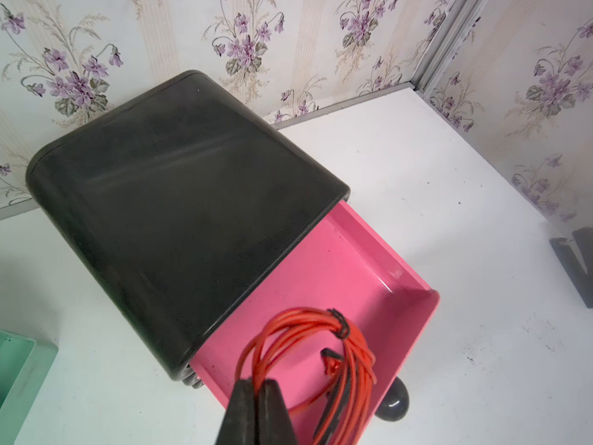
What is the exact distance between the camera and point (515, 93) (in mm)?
589

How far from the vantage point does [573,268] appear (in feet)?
1.58

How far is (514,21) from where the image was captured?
55.9cm

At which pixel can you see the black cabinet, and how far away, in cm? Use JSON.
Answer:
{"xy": [184, 209], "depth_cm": 19.6}

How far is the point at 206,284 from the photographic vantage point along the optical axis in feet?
0.57

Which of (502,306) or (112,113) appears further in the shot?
(502,306)

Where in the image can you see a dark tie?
(341, 328)

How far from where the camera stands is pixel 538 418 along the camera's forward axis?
36.6 centimetres

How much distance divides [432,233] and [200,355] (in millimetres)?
397

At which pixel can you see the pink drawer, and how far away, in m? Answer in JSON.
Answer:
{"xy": [325, 280], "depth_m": 0.253}

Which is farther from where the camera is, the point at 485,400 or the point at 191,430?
the point at 485,400

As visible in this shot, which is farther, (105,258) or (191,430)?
(191,430)

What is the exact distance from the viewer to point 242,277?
18.2cm

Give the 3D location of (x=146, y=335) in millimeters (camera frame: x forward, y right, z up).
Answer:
(174, -99, -70)

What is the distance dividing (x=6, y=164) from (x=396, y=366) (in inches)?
19.76

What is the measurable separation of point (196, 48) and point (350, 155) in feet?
0.96

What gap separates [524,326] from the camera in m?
0.42

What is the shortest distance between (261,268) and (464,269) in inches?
14.74

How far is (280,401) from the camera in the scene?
80mm

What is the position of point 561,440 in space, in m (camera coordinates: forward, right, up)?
(0.360, 0.299, -0.233)

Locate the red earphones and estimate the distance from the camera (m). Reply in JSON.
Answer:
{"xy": [358, 359], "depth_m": 0.111}
